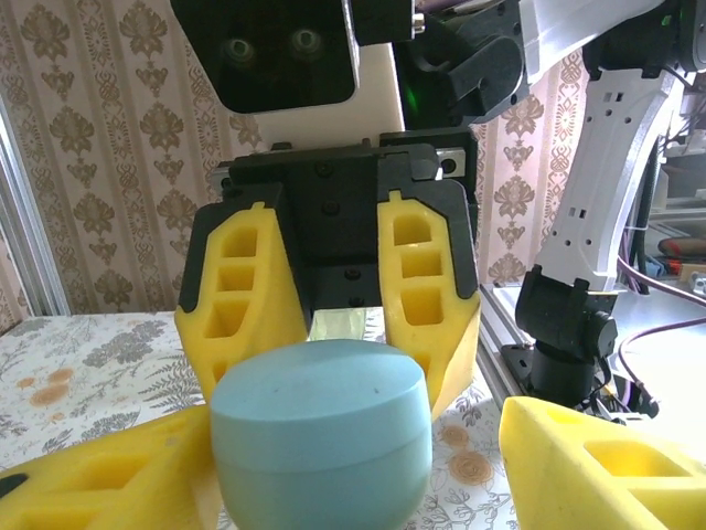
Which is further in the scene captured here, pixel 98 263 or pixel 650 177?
pixel 98 263

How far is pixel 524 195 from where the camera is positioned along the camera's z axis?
2.352 feet

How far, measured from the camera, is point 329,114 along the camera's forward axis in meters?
0.150

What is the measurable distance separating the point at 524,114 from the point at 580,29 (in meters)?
0.400

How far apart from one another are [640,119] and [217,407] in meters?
0.418

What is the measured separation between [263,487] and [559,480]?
47 mm

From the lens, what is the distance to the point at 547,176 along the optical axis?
70.6 centimetres

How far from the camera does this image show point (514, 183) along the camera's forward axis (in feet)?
2.328

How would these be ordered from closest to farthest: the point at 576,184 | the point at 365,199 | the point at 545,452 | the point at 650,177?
1. the point at 545,452
2. the point at 365,199
3. the point at 576,184
4. the point at 650,177

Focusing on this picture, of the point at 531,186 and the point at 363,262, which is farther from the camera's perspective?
the point at 531,186

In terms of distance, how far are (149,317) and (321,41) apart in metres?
0.688

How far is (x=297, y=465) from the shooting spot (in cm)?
6.6

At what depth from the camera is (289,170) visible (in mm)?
145

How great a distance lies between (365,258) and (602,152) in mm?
323

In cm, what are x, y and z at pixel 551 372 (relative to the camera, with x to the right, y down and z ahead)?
(20.4, 11.2, 44.9)

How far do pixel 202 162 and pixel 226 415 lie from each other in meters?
0.685

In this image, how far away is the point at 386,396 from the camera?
2.80 inches

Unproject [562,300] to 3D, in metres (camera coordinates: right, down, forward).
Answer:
(0.196, 0.034, 0.409)

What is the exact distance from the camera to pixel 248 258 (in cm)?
12.3

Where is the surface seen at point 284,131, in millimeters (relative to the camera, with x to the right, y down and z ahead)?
(-26, -49, 156)

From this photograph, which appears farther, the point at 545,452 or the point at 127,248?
the point at 127,248

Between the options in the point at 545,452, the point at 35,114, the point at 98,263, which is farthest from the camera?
the point at 98,263

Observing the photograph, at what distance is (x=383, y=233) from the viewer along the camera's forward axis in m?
0.123
